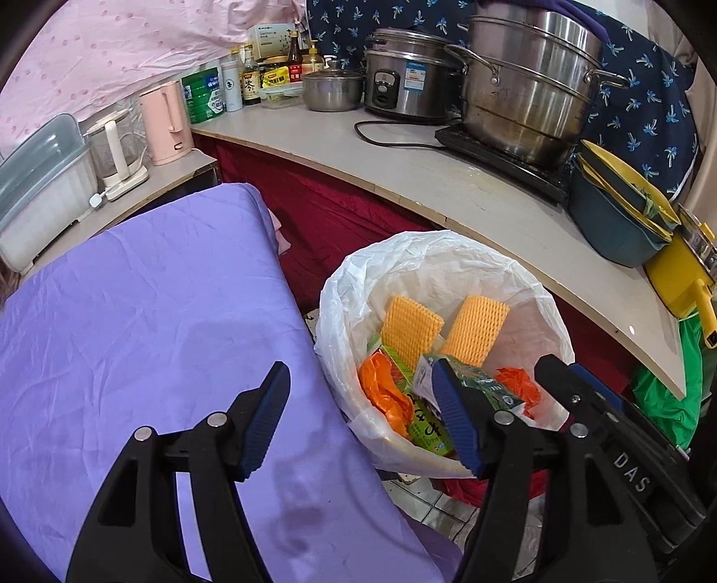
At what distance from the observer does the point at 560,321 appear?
243mm

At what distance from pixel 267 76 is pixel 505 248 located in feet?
3.168

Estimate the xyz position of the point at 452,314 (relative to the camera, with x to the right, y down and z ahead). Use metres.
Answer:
(0.132, 0.032, 0.375)

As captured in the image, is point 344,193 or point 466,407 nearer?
point 466,407

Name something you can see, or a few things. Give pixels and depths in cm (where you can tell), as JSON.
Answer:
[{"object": "orange bag", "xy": [386, 395], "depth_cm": 21.6}, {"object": "green-and-white milk carton", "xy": [484, 386]}, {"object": "curved counter", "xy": [448, 180], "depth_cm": 40.3}, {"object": "pink kettle", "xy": [164, 121], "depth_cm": 50.5}, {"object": "green box", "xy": [426, 431], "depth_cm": 20.9}, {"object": "purple cloth", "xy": [157, 337], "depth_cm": 23.8}]

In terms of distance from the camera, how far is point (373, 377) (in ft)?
0.712

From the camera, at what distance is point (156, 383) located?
205 mm

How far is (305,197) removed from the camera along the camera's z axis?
612mm

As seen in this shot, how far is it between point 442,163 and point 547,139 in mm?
212

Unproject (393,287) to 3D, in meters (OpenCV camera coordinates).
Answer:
(0.040, -0.004, 0.323)

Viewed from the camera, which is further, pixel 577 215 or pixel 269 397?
pixel 577 215

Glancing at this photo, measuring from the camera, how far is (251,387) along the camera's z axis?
221 mm

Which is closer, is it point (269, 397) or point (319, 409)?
point (269, 397)

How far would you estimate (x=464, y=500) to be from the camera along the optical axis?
62.5 cm

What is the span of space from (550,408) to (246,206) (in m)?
0.471

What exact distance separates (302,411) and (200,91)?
0.936 metres

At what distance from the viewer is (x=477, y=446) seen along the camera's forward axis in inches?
2.62

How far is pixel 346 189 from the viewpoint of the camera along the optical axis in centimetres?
47.4
